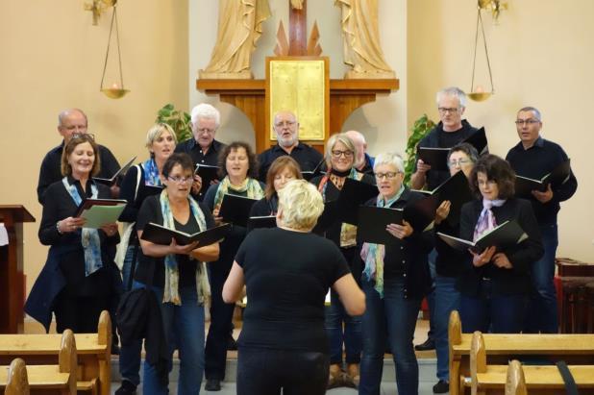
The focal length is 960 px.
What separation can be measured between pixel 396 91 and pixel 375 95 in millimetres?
373

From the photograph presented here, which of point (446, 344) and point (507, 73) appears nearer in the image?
point (446, 344)

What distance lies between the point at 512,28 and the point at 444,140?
2997 mm

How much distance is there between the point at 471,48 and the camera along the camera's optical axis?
830cm

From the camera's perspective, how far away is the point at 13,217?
18.4 feet

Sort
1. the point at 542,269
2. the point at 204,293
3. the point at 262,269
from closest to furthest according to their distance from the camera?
the point at 262,269, the point at 204,293, the point at 542,269

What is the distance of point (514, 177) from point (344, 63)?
3717mm

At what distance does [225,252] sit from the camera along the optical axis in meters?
5.14

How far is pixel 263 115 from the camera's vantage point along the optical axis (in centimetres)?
794

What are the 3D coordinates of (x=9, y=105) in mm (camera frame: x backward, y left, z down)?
(-7984, 2390, -766)

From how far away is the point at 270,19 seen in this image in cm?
833

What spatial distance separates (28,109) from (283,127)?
3.26 metres

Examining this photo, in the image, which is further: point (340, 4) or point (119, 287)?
point (340, 4)

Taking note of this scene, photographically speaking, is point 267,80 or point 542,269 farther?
point 267,80

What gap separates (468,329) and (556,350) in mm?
842

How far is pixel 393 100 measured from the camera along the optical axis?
827 cm

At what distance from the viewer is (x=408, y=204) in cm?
448

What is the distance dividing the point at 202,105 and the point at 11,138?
117 inches

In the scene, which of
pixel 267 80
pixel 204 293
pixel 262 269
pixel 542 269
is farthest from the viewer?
pixel 267 80

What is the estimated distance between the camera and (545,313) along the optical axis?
5449 millimetres

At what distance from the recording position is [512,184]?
457 centimetres

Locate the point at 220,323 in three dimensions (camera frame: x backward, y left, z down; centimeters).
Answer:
(-514, 41, 67)

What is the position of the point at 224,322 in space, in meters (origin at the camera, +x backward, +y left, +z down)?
(-5.14, 0.39, 0.67)
